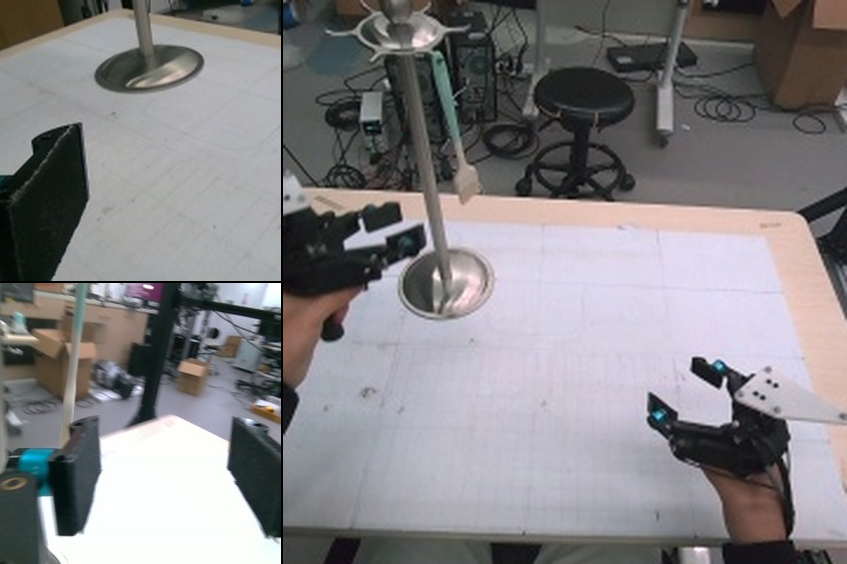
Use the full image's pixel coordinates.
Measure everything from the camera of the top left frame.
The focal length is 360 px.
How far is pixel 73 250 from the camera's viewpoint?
10.09 inches

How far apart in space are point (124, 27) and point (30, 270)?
626mm

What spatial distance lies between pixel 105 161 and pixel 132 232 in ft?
0.302

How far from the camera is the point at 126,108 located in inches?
16.06

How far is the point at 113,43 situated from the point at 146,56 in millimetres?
130

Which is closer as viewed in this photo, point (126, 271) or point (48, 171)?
point (48, 171)

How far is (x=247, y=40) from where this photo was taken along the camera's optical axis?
1.702ft

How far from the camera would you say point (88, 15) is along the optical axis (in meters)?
2.412

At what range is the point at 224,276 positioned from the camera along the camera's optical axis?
217 mm

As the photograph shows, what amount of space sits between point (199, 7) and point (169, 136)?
280.3 centimetres

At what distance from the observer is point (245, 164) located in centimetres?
29.5

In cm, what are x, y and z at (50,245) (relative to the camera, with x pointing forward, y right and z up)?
(8.0, -1.9, -2.3)

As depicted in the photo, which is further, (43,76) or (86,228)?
(43,76)

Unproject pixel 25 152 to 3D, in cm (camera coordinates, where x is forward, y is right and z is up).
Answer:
(36.6, -11.1, -1.2)

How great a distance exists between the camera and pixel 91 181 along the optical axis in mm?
314

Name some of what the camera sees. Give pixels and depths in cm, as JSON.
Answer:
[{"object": "stand", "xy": [149, 67], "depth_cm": 47.2}]

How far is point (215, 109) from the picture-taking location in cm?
37.5

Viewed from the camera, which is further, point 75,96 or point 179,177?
point 75,96
